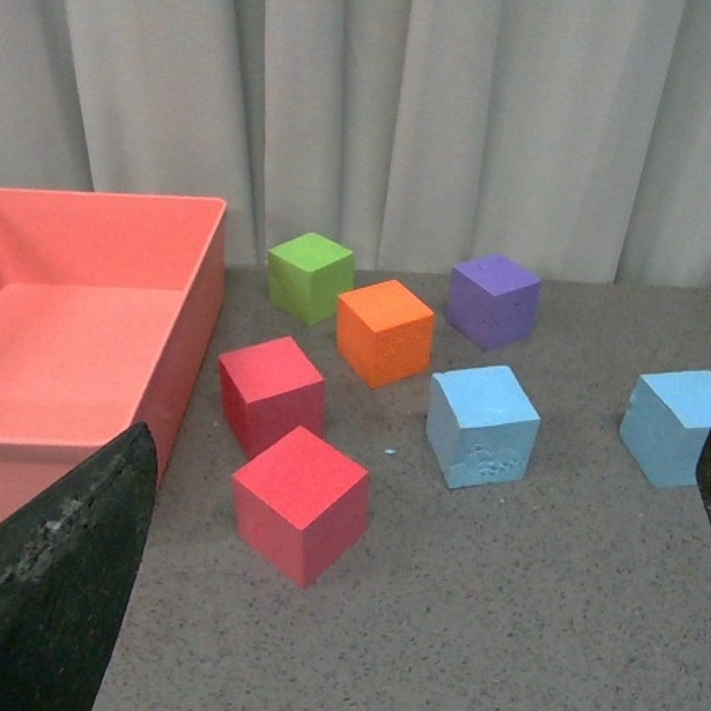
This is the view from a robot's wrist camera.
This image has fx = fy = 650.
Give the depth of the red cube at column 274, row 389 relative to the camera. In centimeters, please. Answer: 45.3 cm
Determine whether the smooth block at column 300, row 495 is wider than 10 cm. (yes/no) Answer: no
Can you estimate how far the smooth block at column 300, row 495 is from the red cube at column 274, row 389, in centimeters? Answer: 9.8 cm
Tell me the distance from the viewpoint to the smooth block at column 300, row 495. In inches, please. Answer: 14.8 in
